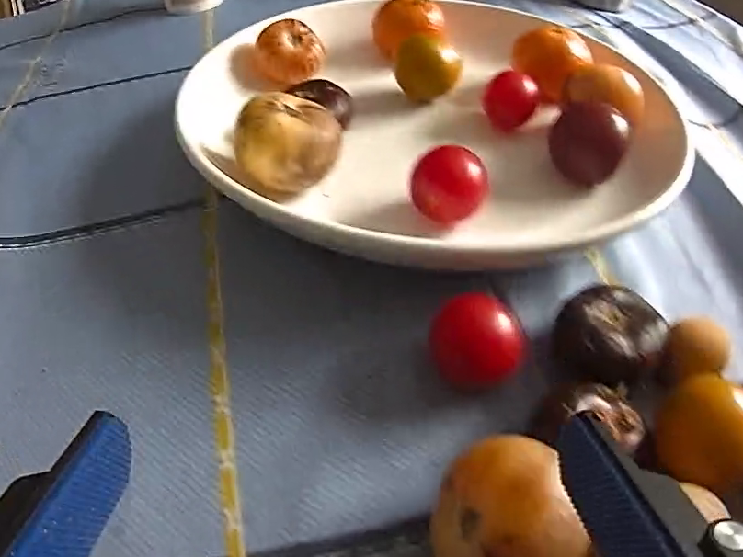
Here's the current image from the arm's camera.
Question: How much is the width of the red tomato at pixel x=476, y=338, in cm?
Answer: Probably around 2.9 centimeters.

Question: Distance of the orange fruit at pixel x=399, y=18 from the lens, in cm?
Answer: Somewhere near 31.9 centimeters.

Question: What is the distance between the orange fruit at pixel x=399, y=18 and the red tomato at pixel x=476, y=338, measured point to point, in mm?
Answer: It comes to 229 millimeters.

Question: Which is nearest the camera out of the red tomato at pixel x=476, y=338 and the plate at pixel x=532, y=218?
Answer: The red tomato.

